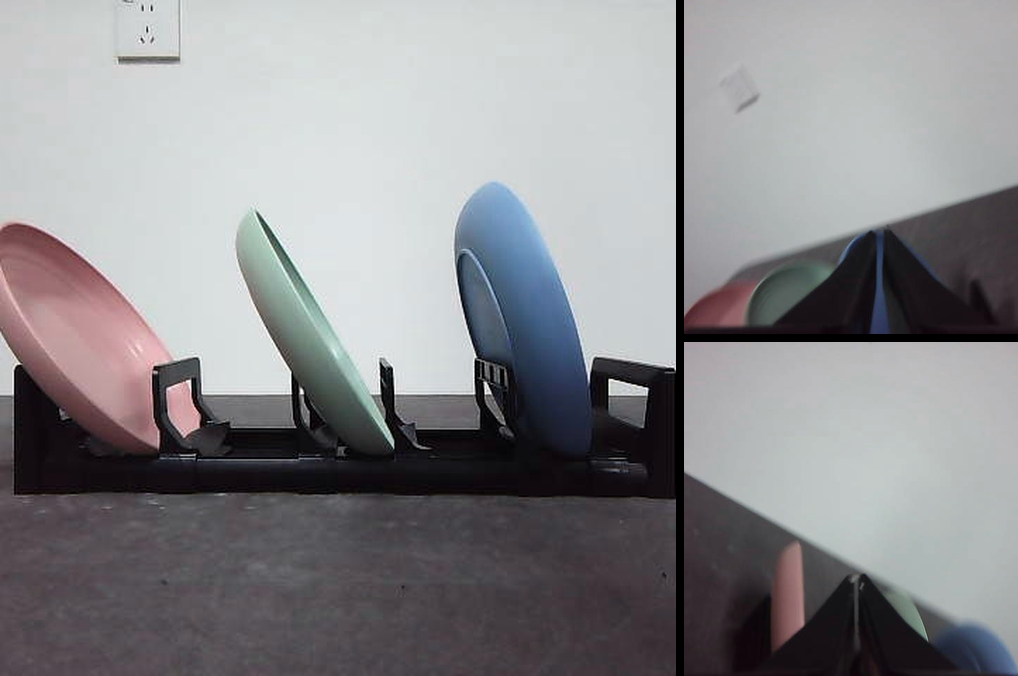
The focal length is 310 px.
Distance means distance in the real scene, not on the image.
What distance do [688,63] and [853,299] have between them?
3.287ft

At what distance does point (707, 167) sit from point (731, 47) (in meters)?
0.392

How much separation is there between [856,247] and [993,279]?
455 mm

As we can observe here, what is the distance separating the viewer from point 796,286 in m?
0.486

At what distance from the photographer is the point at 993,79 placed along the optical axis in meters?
0.650

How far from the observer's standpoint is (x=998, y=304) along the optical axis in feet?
1.409

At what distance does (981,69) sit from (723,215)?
0.909 metres

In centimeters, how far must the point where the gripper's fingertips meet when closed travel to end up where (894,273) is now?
3.5

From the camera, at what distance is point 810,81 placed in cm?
80.9

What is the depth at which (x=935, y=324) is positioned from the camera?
6.5 centimetres

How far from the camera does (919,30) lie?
673mm

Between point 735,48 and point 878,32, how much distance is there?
0.390 meters

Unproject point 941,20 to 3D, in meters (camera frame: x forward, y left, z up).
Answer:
(0.651, -0.190, 0.308)

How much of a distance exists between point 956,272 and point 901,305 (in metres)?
0.511

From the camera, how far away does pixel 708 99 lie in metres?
0.935

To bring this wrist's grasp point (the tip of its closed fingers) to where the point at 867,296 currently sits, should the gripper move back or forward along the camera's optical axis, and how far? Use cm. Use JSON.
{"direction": "back", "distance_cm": 2.7}

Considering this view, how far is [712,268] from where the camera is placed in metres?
1.164

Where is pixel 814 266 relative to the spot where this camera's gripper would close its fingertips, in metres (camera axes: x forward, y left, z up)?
(0.390, 0.069, -0.131)

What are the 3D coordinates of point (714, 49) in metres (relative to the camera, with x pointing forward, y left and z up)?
(0.874, 0.362, 0.313)

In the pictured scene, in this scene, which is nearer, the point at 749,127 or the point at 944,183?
the point at 944,183

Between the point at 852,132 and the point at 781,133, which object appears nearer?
the point at 852,132

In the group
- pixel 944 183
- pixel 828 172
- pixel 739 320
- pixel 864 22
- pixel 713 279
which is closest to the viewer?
pixel 739 320

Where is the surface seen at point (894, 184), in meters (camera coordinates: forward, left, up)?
(0.825, -0.115, -0.047)

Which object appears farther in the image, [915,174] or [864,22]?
[915,174]

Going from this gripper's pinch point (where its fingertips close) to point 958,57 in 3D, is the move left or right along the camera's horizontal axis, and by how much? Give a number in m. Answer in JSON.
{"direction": "right", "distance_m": 0.220}

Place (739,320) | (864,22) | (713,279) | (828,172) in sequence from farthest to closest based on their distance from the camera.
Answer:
1. (713,279)
2. (828,172)
3. (864,22)
4. (739,320)

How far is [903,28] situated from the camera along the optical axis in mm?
684
